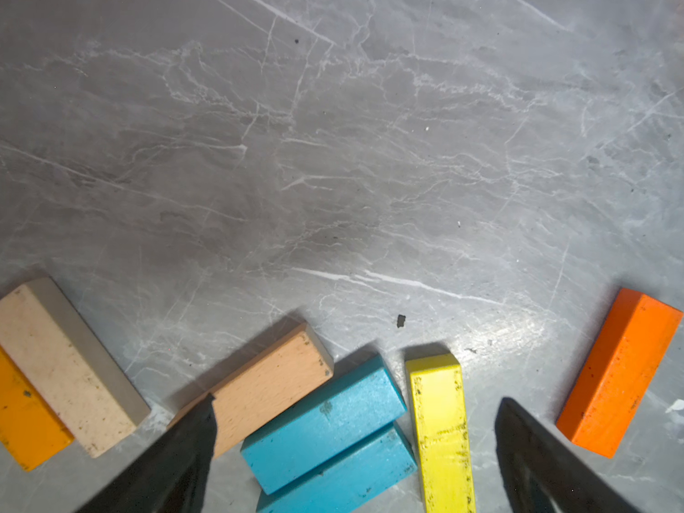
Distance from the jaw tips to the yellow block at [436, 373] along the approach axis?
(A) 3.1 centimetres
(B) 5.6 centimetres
(B)
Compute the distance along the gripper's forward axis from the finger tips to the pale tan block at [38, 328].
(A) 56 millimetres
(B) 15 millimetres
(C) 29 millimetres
(A)
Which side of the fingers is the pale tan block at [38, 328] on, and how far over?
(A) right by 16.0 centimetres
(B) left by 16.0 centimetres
(B)
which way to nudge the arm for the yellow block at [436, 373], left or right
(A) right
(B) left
(A)
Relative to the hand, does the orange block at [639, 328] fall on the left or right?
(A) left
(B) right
(B)
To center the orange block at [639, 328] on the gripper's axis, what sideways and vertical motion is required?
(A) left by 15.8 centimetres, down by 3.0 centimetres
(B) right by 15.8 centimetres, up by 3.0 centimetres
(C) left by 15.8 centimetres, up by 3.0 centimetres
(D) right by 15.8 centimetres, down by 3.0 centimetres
(D)
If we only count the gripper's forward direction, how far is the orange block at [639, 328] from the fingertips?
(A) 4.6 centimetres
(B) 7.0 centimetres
(B)
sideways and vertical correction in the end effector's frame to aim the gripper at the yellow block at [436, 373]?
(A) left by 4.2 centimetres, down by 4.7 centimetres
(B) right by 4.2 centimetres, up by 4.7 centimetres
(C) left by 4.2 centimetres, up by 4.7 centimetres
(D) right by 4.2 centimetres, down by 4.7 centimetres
(D)
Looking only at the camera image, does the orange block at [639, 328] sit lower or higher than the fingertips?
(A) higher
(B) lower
(A)
